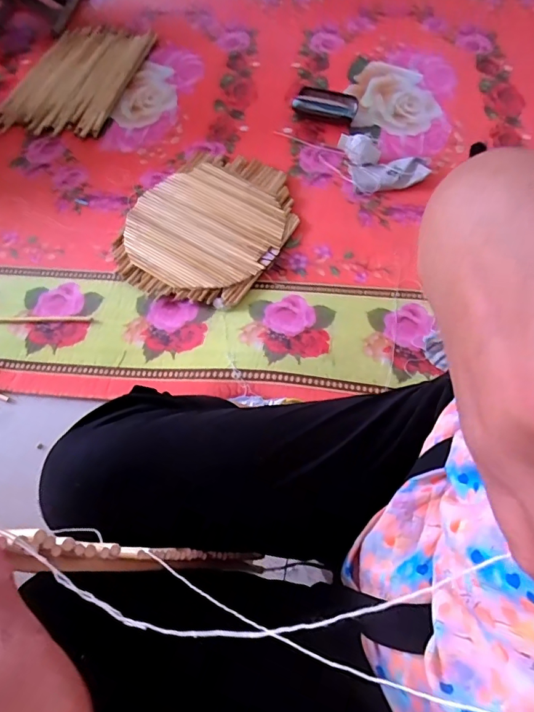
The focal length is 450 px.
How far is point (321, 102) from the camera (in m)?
1.019
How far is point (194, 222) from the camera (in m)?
0.919
